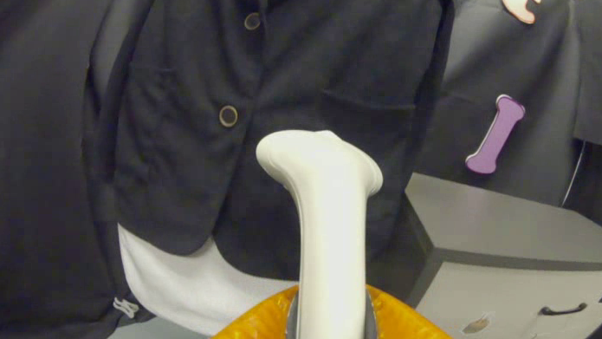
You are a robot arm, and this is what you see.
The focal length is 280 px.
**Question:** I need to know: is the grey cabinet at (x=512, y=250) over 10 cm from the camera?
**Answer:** yes

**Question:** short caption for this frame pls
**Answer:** Wrist view of hanging dark clothes

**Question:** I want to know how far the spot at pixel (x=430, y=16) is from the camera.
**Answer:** From the look of it, the spot at pixel (x=430, y=16) is 26.9 cm from the camera.

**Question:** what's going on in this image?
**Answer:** A pale, wide-headed object sticks up in front of a dark buttoned jacket with white fabric below it, with a grey drawer unit off to the right.

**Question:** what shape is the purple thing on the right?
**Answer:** like a bone or letter I

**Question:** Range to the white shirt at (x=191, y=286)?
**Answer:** The estimated depth of the white shirt at (x=191, y=286) from the camera is 31.3 cm.

